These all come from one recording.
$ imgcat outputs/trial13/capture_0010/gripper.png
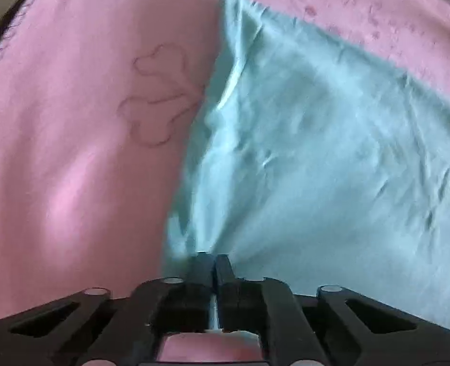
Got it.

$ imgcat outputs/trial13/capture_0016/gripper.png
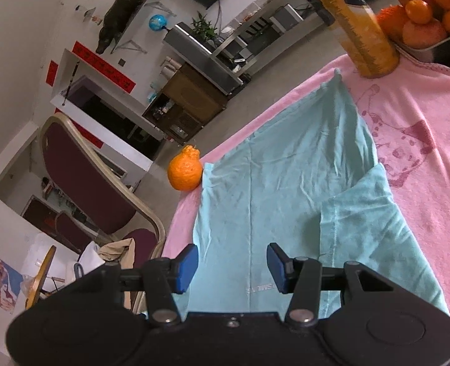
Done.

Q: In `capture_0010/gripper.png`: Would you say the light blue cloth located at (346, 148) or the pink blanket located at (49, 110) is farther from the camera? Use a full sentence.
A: In terms of distance to the camera, between the light blue cloth located at (346, 148) and the pink blanket located at (49, 110) the larger belongs to the light blue cloth.
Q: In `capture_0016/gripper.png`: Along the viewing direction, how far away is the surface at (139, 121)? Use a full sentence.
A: Looking through the camera, the surface at (139, 121) is about 142.2 in away.
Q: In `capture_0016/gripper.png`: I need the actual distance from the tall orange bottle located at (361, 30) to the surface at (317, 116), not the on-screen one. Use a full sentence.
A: As the crow flies, the tall orange bottle located at (361, 30) to the surface at (317, 116) is 6.9 in.
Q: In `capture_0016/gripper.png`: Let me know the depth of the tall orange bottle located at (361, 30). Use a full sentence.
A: The camera is separated from the tall orange bottle located at (361, 30) by 9.8 in.
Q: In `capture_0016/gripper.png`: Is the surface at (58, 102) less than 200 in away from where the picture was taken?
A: Yep
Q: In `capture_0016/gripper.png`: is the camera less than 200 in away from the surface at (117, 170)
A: Yep
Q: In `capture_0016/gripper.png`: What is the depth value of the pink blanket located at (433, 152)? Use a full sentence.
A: From the lens, the pink blanket located at (433, 152) is about 6.8 in away.
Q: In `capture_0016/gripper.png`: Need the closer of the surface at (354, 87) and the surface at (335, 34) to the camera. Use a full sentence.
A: Of the surface at (354, 87) and the surface at (335, 34), the shallower in depth is the surface at (335, 34).
